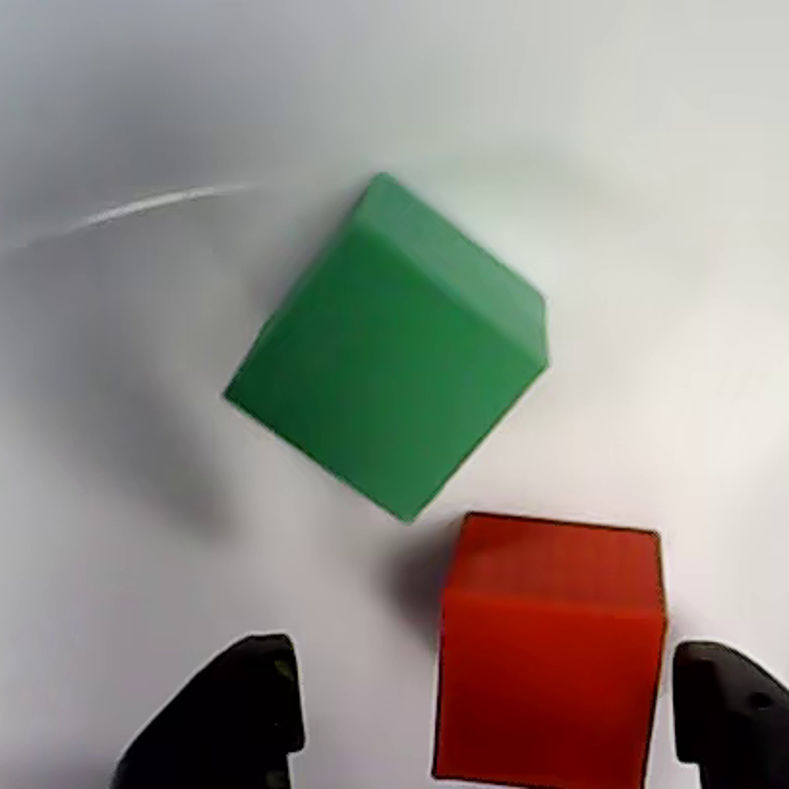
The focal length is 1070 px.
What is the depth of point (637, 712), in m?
0.09
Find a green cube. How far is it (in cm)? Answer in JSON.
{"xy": [403, 347], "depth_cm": 8.2}
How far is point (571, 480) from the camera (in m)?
0.10
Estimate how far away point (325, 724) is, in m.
0.12
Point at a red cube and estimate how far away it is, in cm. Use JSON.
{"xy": [552, 639], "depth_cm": 9.0}
